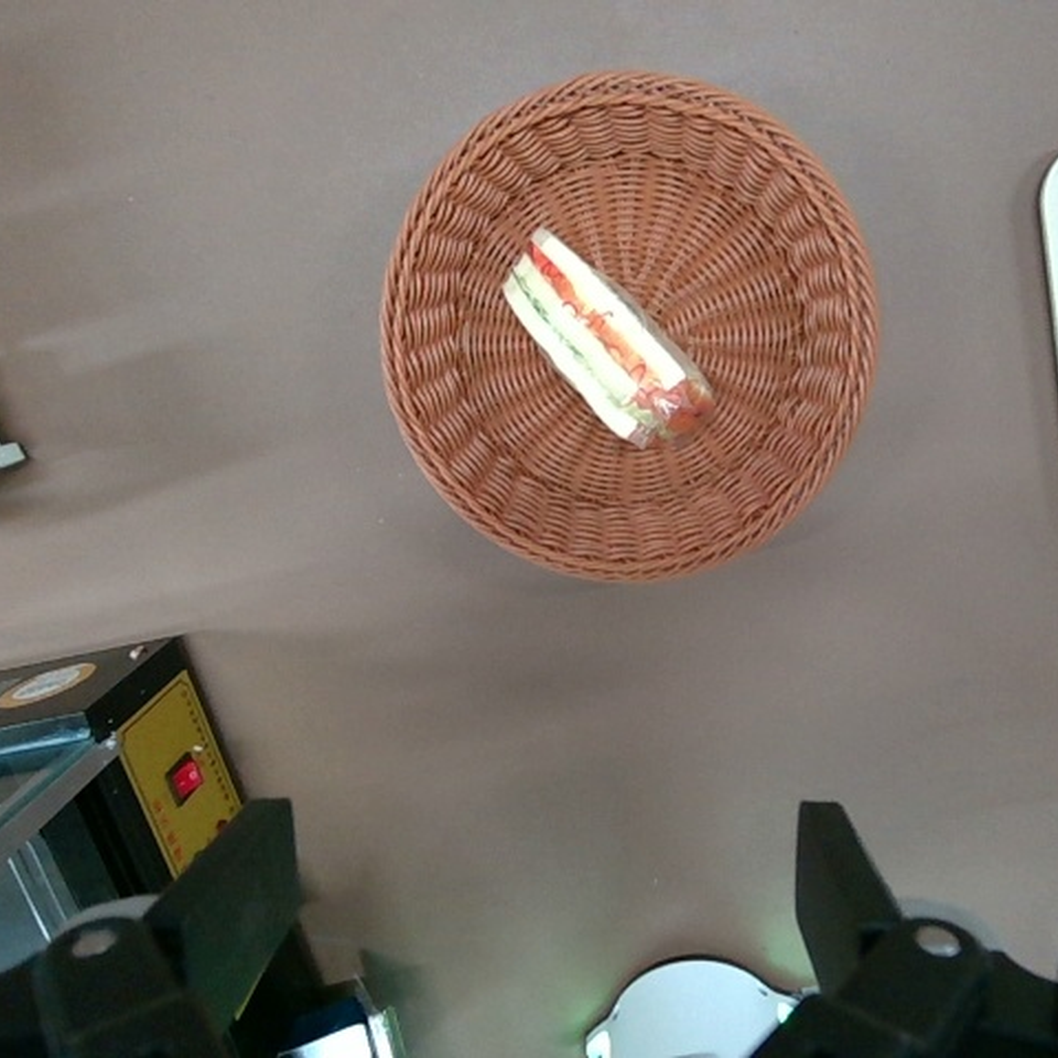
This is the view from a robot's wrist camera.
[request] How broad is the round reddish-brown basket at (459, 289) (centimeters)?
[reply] 28.9
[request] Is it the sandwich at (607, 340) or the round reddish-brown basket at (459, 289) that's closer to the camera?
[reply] sandwich
